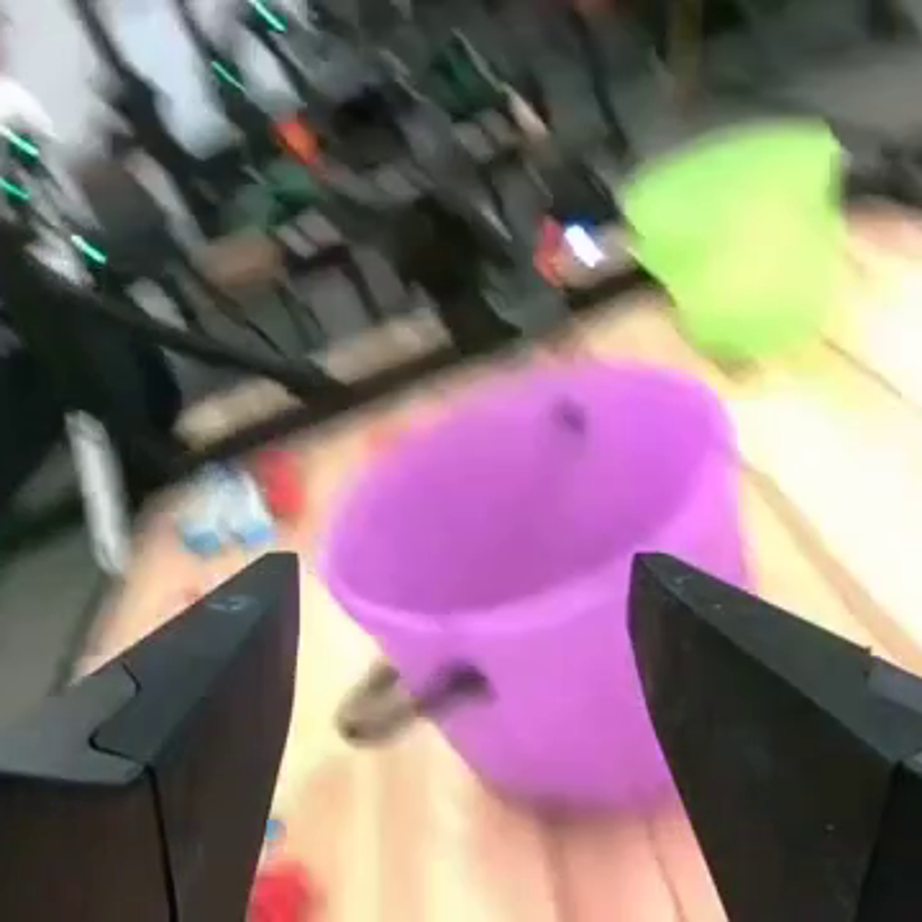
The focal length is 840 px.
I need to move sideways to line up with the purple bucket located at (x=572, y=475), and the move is seven centimetres right.
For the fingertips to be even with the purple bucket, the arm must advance twenty-nine centimetres.
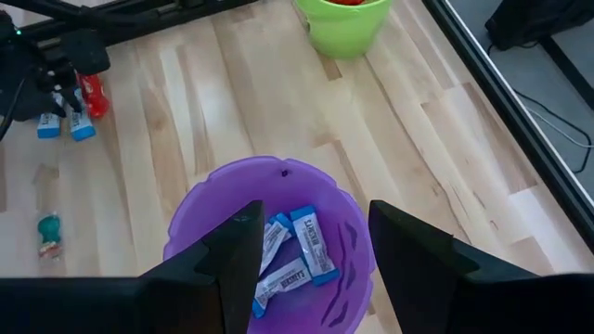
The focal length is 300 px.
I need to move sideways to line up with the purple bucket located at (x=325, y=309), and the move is two centimetres right.
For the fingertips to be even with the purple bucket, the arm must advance fifteen centimetres.
